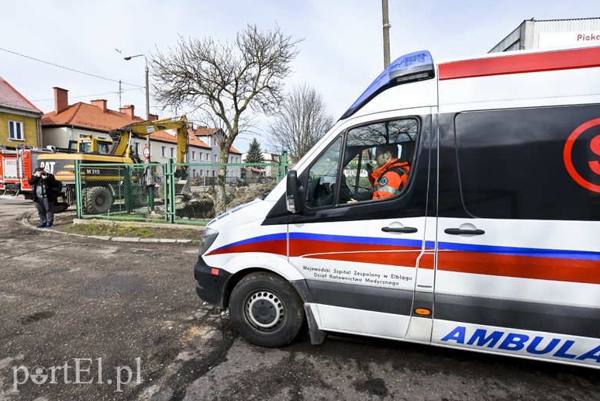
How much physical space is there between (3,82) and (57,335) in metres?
37.7

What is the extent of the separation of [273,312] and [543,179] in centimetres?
245

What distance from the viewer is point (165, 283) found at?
16.3ft

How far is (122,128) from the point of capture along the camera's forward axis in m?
12.9

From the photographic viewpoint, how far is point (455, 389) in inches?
99.1

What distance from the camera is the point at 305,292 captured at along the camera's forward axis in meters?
2.87

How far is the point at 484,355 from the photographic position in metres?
3.00

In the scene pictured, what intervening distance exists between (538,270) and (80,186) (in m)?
11.3

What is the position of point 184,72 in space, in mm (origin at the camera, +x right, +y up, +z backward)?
(-5921, 6543, -16334)

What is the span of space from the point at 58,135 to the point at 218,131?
71.4 ft

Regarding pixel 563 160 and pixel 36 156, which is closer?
pixel 563 160

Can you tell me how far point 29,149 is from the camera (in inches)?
597

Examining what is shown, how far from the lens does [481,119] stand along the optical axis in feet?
7.94

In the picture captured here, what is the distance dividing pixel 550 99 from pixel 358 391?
2.59 m

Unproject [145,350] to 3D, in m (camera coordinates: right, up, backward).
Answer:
(-1.48, -1.43, -3.08)

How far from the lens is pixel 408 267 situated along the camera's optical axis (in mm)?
2538

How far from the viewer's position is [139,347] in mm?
3134

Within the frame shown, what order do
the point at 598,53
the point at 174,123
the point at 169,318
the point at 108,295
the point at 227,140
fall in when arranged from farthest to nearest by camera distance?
the point at 227,140
the point at 174,123
the point at 108,295
the point at 169,318
the point at 598,53

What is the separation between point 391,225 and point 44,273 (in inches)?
231

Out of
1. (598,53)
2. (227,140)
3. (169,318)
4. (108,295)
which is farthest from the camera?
(227,140)

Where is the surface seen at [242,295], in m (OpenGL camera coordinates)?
(-0.55, -0.90, -3.06)

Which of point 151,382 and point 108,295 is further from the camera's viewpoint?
point 108,295
